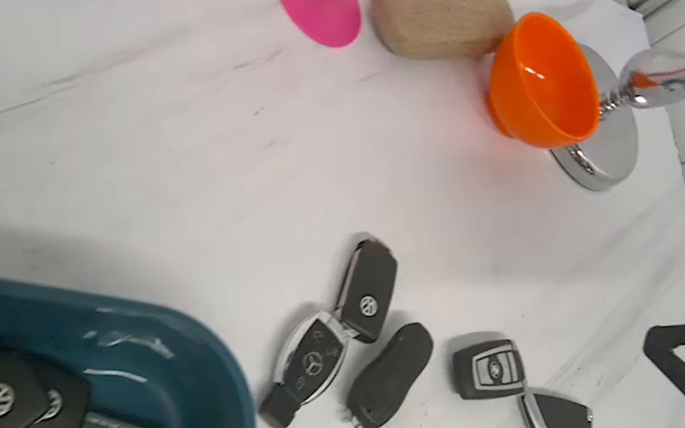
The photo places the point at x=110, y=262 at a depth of 30.1 cm.
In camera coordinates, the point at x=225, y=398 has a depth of 25.8 cm.
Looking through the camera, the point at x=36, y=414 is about 22.8 cm away.
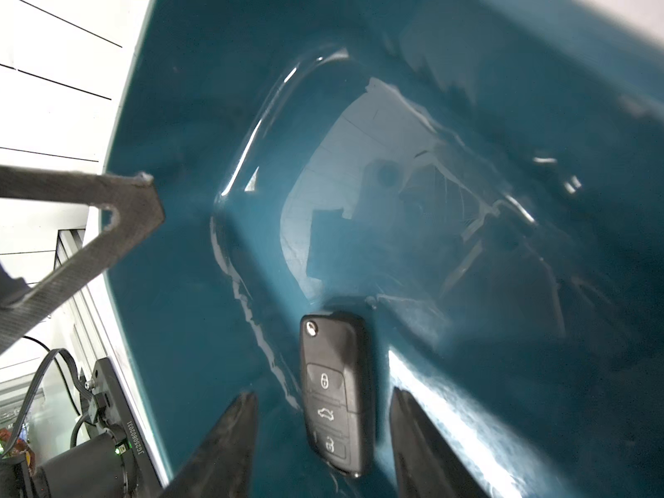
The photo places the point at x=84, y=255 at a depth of 9.9 cm.
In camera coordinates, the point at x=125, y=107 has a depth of 12.0 cm.
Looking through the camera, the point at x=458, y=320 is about 10.9 cm away.
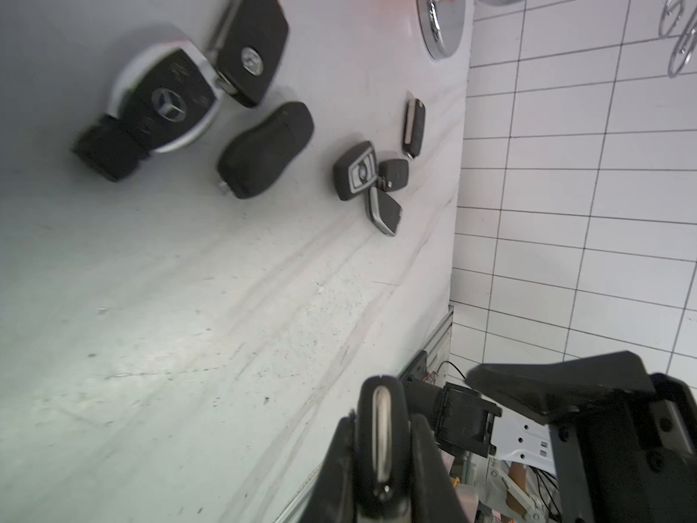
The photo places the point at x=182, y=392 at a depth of 18.8 cm.
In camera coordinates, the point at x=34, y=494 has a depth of 14.2 cm.
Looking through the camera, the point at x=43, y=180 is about 13.0 cm away.
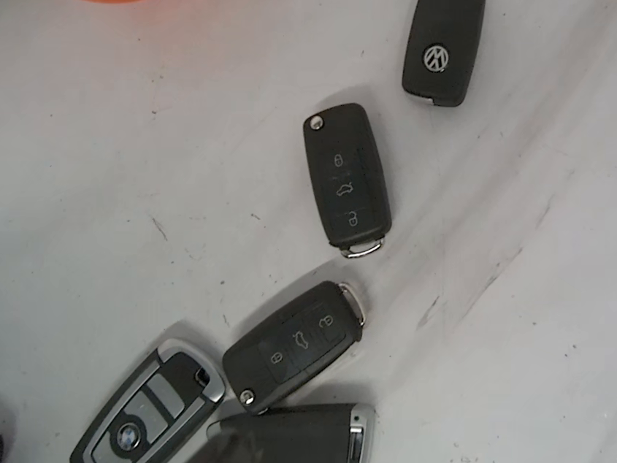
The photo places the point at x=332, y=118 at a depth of 24.4 cm.
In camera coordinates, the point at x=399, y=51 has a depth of 25.0 cm.
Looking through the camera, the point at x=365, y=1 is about 25.8 cm away.
